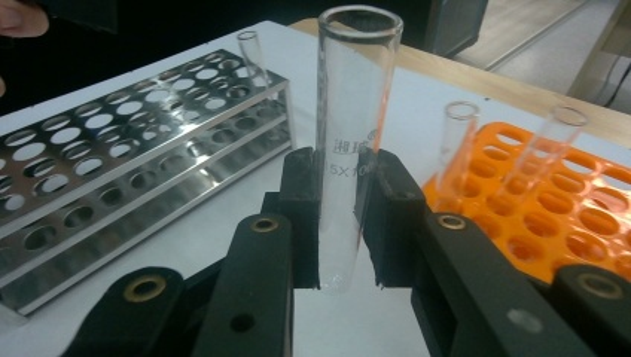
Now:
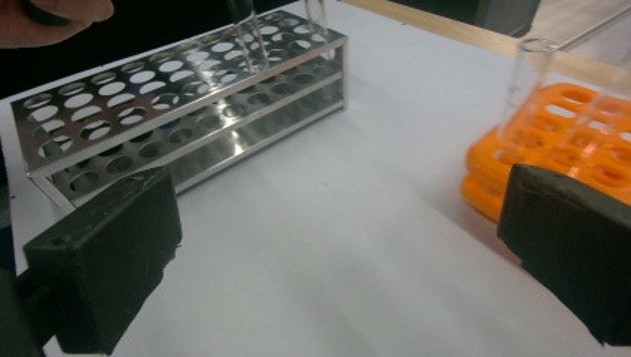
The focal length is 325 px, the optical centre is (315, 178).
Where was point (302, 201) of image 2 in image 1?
hidden
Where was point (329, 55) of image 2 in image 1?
[271, 97]
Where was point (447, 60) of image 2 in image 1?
[393, 89]
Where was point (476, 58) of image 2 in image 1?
[422, 87]
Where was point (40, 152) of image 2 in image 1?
out of view
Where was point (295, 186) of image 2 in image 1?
hidden
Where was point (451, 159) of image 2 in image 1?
hidden
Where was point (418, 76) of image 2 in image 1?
[366, 108]
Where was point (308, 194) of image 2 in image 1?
hidden
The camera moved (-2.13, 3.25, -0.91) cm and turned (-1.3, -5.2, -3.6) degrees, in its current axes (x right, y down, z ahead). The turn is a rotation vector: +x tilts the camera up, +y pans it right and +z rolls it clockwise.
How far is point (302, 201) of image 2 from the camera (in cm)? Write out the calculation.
Same point in image 1: hidden, so can't triangulate
Depth: about 24.5 cm
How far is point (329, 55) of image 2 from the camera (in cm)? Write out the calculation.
Same point in image 1: (271, 97)
Lens distortion: small
Corrected for the turn = (271, 97) rotated by (1.3, 5.2, 3.6) degrees = (306, 88)
Disparity in y = 88 - 55 = 33 px
Pixels from centre = 88 - 178 = -90 px
Depth = (focal length * move down - pixels from centre * move ahead) / disparity = (325 * 3.25 - (-90) * (-0.91)) / 33 = (1056.25 - 81.9) / 33 = 974.35 / 33 = 29.5 cm
